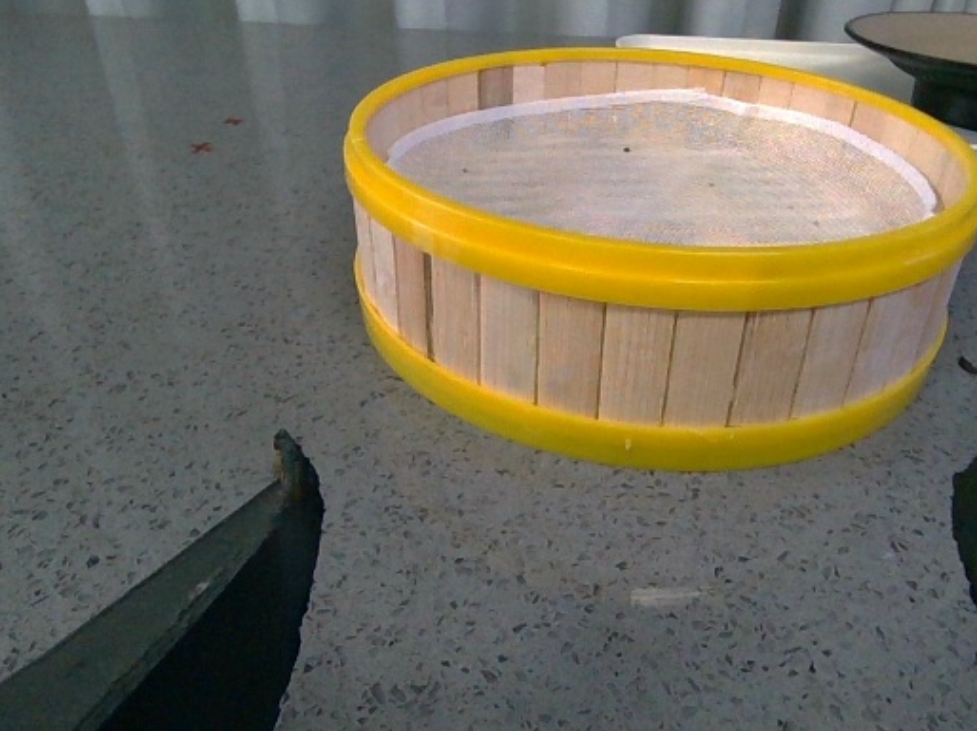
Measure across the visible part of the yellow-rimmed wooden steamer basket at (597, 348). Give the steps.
True size ≈ 17.7 cm
Edge pixels: (358, 236), (953, 282)
Apparent size = √((953 − 358)² + (282 − 236)²) = 597 px
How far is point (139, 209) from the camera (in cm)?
34.2
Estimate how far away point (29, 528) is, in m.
0.183
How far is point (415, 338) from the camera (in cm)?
22.5
